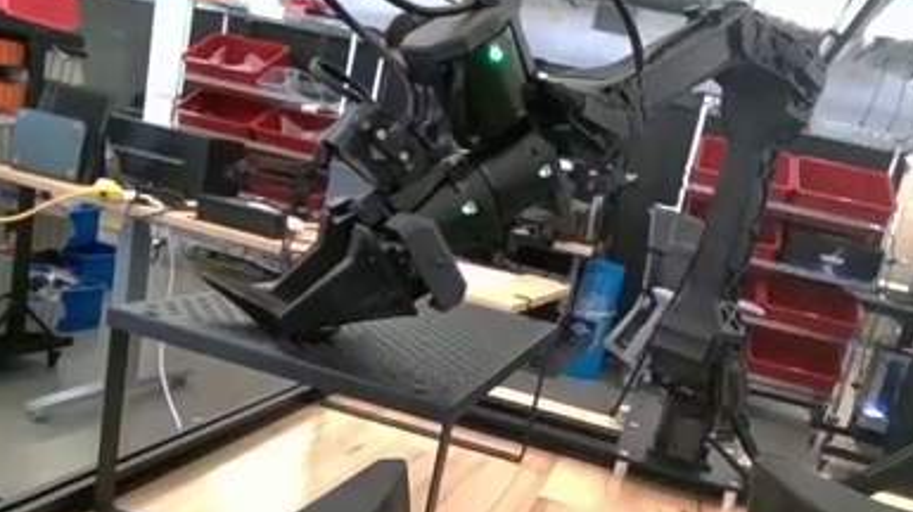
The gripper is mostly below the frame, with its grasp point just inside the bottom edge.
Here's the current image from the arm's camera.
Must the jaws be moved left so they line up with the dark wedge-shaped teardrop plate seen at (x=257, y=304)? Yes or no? yes
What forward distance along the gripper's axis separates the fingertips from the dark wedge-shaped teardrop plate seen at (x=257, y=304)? 14.2 inches
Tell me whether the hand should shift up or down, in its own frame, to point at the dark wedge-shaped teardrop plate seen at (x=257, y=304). down
